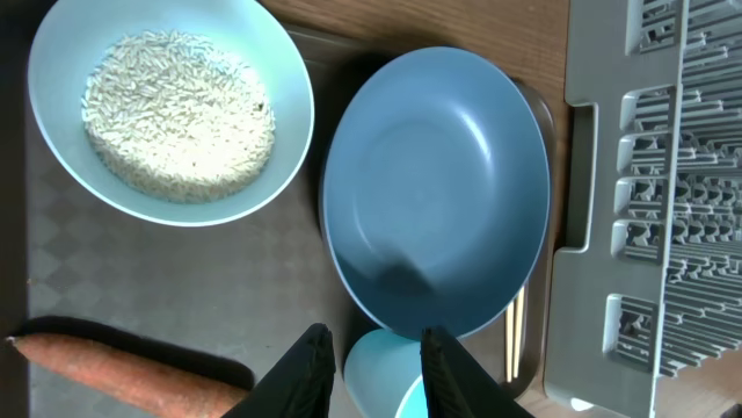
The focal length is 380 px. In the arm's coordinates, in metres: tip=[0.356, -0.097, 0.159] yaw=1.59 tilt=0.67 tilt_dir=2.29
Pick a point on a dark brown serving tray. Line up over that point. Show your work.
Dark brown serving tray: pixel (220, 289)
Going straight down, the gripper lands at: (235, 252)
Offset right in the image ≈ -0.009 m
Offset up in the image ≈ -0.022 m
Image right, in the arm's axes = (cos(yaw), sin(yaw)) = (cos(1.59), sin(1.59)) = (-0.019, 1.000)
Image up, in the arm's axes = (-sin(yaw), cos(yaw)) = (-1.000, -0.019)
Move = offset right · image right + offset up · image up = -0.009 · (-0.019, 1.000) + (-0.022) · (-1.000, -0.019) = (0.022, -0.009) m
New position = tip + move = (0.356, -0.097) + (0.022, -0.009) = (0.378, -0.106) m
Distance to move = √(0.022² + (-0.009)²) = 0.024 m
Lined up before the move (within 0.02 m)? 0.024 ≥ 0.02, so no
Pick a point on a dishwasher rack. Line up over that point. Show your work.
Dishwasher rack: pixel (645, 309)
Going straight down, the gripper lands at: (235, 252)
Offset right in the image ≈ 0.329 m
Offset up in the image ≈ -0.063 m
Image right, in the arm's axes = (cos(yaw), sin(yaw)) = (cos(1.59), sin(1.59)) = (-0.019, 1.000)
Image up, in the arm's axes = (-sin(yaw), cos(yaw)) = (-1.000, -0.019)
Move = offset right · image right + offset up · image up = 0.329 · (-0.019, 1.000) + (-0.063) · (-1.000, -0.019) = (0.057, 0.330) m
New position = tip + move = (0.356, -0.097) + (0.057, 0.330) = (0.413, 0.233) m
Distance to move = √(0.057² + 0.330²) = 0.335 m
Lined up before the move (within 0.02 m)? 0.335 ≥ 0.02, so no
